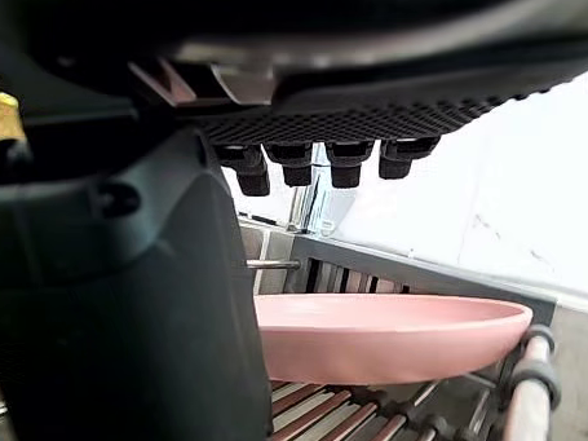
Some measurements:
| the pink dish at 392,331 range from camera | 11.2 centimeters |
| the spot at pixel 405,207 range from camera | 47.7 centimeters |
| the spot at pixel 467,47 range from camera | 5.1 centimeters |
